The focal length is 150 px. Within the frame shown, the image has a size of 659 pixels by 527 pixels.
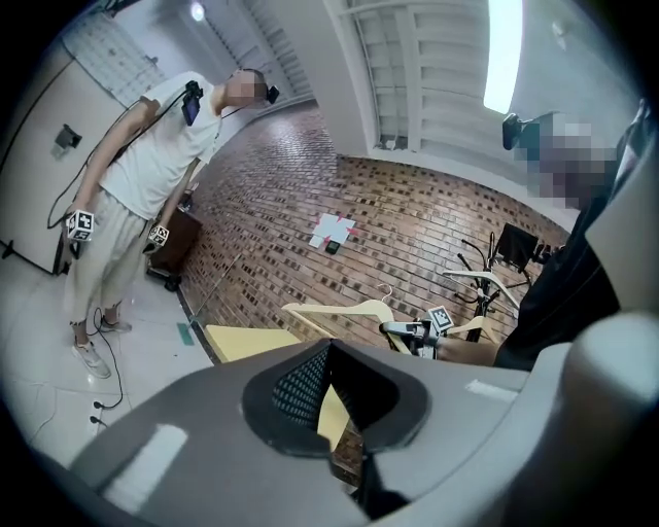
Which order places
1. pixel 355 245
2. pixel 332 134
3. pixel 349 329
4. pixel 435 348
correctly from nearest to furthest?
pixel 435 348 → pixel 349 329 → pixel 355 245 → pixel 332 134

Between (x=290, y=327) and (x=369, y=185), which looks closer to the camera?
(x=290, y=327)

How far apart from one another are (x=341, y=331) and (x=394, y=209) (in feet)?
3.174

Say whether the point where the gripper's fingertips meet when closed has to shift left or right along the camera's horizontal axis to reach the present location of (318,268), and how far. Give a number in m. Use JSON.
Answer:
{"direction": "left", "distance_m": 0.082}

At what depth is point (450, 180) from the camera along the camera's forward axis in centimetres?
105.0

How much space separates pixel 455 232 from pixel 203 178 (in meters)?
5.265

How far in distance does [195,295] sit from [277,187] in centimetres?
164.7

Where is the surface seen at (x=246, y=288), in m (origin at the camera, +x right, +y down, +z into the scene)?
(-0.730, 0.227, 1.285)

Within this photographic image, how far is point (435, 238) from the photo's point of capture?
940 mm

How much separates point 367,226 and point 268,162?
2.036m

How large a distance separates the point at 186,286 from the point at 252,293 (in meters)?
1.318

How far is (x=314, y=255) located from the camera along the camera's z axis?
3.882ft

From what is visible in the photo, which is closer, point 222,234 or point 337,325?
point 337,325

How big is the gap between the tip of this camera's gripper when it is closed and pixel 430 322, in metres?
0.356

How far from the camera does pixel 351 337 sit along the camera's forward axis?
89.3cm

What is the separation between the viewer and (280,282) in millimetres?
1192

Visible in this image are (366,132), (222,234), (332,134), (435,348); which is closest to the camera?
(435,348)

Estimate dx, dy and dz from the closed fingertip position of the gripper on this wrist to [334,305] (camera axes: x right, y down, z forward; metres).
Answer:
(0.027, 0.222, 0.889)

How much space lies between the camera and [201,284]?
1.548 m

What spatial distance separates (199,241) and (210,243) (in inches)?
15.67

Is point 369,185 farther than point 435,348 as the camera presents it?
Yes

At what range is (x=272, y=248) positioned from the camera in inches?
53.24

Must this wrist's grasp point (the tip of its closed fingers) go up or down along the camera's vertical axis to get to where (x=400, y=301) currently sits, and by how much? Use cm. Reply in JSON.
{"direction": "down", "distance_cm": 17.6}

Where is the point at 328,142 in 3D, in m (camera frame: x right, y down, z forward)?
(0.003, -1.620, 1.783)

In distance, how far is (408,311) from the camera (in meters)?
0.844

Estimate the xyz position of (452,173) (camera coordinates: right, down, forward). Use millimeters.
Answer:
(1113, -810, 1069)

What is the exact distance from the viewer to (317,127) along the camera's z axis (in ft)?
6.980
